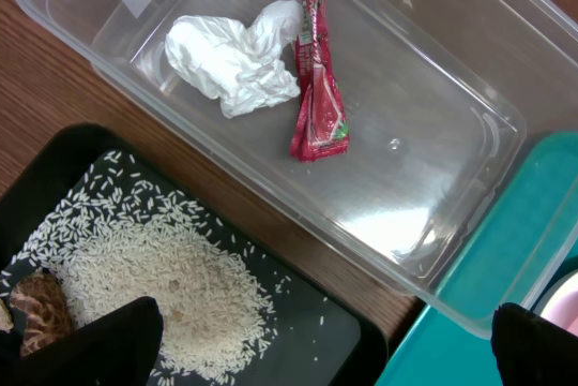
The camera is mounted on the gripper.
shift to point the gripper at the tissue at x=224, y=55:
66 millimetres left, then 55 millimetres up
the black tray at x=347, y=336 L/R of the fingertips:
right
Wrist camera up/down from the gripper axis toward the black tray at x=347, y=336:
down
the red wrapper at x=321, y=134 lateral displacement from the jaws:
5 millimetres left
